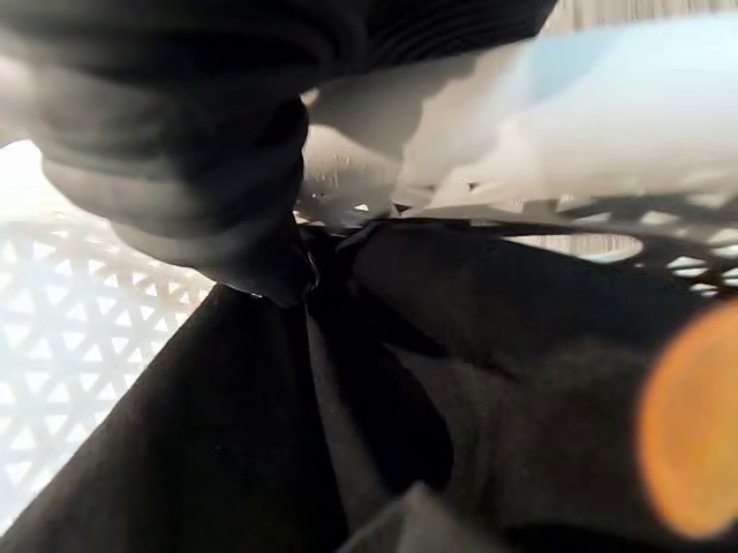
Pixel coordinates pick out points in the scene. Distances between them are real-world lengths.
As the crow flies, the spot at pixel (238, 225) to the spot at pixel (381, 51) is 0.044 metres.
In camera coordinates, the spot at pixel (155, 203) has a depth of 0.055 metres.
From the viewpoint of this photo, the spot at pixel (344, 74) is 0.063 metres away.
